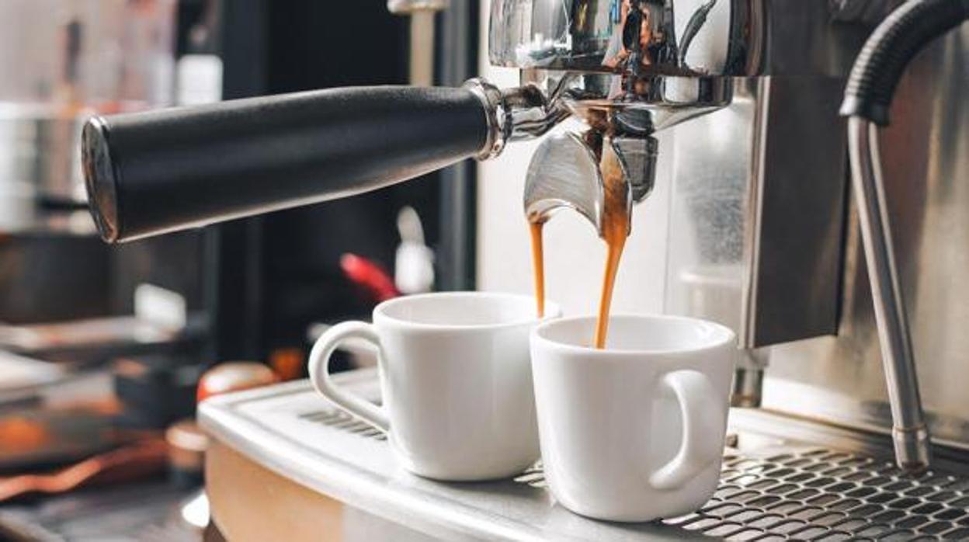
Q: 100 cm — is the black rubber grip @ (268, 153) closer than that to the camera?
A: Yes
B: No
A: A
Q: 36 cm — is the chrome portafilter spout closer than that to the camera?
A: Yes
B: No
A: B
Q: 100 cm — is the white ceramic cup @ (446, 381) closer than that to the camera?
A: No
B: Yes
A: B
Q: 140 cm — is the cup handle @ (694, 428) closer than that to the camera?
A: No
B: Yes
A: B
